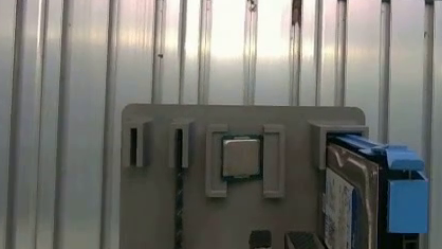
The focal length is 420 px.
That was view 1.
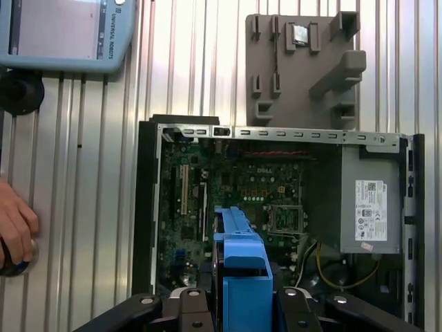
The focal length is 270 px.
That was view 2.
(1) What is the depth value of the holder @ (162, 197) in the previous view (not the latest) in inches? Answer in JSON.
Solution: {"value_in": 13.9}
